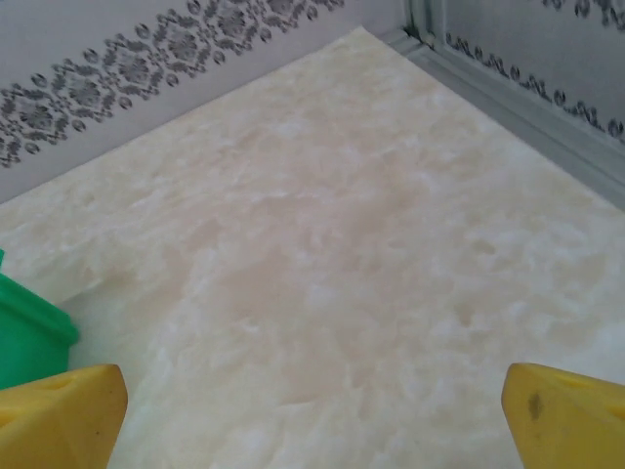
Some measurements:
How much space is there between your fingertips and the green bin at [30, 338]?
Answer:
Approx. 24.9 centimeters
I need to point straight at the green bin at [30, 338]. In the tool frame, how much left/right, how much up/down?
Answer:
Left 18.8 centimeters, down 9.7 centimeters
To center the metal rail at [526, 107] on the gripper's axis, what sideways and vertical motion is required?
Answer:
Right 18.8 centimeters, up 3.1 centimeters
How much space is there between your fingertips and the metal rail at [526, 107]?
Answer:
Approx. 33.8 centimeters
